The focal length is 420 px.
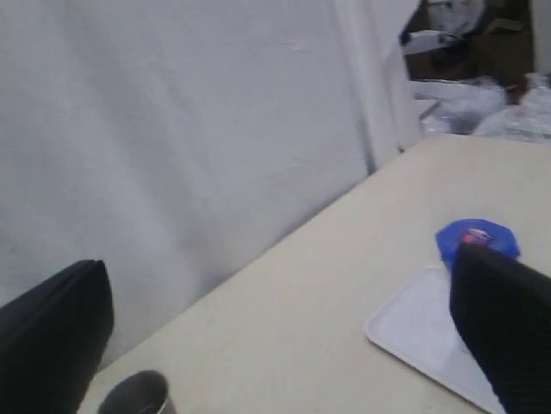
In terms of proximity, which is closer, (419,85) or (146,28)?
(146,28)

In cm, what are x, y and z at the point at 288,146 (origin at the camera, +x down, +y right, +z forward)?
(-9.2, 3.3, 93.8)

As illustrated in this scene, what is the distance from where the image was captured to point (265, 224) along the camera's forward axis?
93.9cm

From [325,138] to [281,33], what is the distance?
0.875ft

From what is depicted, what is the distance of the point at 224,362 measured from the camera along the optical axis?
0.694 meters

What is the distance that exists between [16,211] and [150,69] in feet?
0.981

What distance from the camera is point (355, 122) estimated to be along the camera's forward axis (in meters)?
1.064

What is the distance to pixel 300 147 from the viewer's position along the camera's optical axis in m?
0.960

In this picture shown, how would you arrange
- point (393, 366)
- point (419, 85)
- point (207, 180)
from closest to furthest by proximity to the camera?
point (393, 366) → point (207, 180) → point (419, 85)

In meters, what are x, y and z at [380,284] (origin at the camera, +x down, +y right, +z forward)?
(0.170, 0.188, 0.751)

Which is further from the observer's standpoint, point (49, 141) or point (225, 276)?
point (225, 276)

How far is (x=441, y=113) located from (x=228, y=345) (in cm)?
149.8

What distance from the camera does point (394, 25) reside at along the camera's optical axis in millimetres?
1016

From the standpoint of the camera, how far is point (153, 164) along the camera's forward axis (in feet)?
2.444

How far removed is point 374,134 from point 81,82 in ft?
2.355

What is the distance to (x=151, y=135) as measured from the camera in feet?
2.404

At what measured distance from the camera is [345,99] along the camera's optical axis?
3.353 ft

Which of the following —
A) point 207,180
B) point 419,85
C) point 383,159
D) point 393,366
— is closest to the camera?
point 393,366

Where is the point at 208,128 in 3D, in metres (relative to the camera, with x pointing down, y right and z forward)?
(-0.113, -0.123, 0.801)

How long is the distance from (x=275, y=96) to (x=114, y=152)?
13.78 inches

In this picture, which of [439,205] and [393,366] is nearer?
[393,366]

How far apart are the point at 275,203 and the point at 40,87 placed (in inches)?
20.01

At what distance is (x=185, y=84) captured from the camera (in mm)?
754
